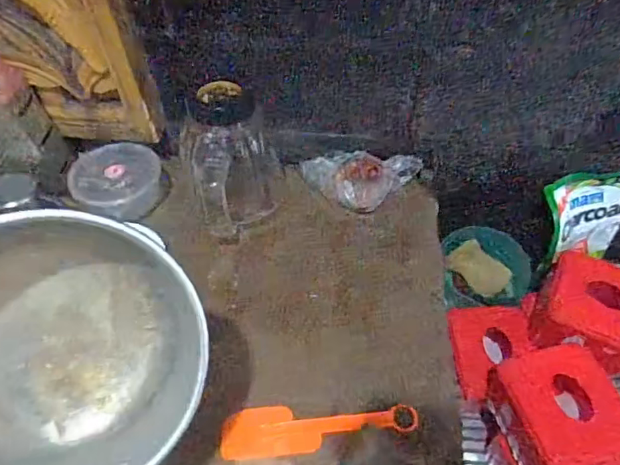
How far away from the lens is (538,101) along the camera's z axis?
29.30 inches

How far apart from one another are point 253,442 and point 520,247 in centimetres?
52.3

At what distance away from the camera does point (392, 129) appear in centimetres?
71.4

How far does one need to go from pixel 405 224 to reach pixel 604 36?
359mm

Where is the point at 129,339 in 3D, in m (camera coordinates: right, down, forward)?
(-0.142, 0.084, 0.411)

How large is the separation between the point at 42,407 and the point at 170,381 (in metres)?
0.091

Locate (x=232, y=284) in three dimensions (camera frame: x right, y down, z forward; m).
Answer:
(-0.093, 0.063, 0.628)

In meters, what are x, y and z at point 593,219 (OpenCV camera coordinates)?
(0.435, -0.021, 0.769)

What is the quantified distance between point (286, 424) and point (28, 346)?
25.0cm

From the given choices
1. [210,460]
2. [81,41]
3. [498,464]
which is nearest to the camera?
[210,460]

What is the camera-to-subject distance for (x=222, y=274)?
2.105 feet

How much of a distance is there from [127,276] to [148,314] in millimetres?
34

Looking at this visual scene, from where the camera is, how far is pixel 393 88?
0.701 metres

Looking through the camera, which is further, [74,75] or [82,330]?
[74,75]

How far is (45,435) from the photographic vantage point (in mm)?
392

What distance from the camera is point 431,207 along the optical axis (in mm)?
724

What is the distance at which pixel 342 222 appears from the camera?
710 mm

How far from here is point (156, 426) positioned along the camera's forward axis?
413 millimetres

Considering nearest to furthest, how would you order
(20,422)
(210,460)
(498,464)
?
1. (20,422)
2. (210,460)
3. (498,464)

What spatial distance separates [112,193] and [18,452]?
14.62 inches

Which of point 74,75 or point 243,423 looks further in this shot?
point 74,75

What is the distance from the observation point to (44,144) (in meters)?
0.681
